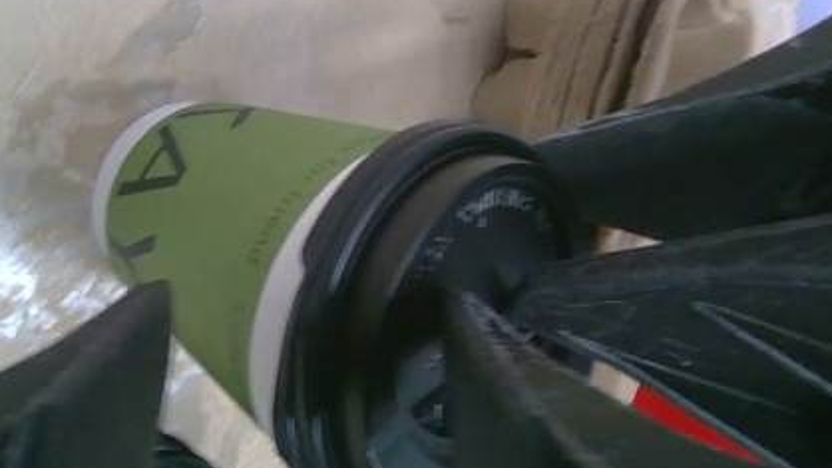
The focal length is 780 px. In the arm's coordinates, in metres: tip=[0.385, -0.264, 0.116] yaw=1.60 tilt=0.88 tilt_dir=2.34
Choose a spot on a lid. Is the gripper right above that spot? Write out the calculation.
Lid: pixel (385, 323)
Going straight down, the gripper lands at: (304, 297)
Offset right in the image ~ 0.002 m
Offset up in the image ~ 0.002 m
Image right, in the arm's axes = (cos(yaw), sin(yaw)) = (cos(1.60), sin(1.60)) = (-0.029, 1.000)
Image up, in the arm's axes = (-sin(yaw), cos(yaw)) = (-1.000, -0.029)
Move = offset right * image right + offset up * image up = 0.002 * (-0.029, 1.000) + 0.002 * (-1.000, -0.029) = (-0.002, 0.002) m
New position = tip + move = (0.385, -0.264) + (-0.002, 0.002) = (0.383, -0.262) m
Distance to move = sqrt((-0.002)**2 + 0.002**2) = 0.003 m
Lined up (within 0.02 m)? 0.003 < 0.02, so yes
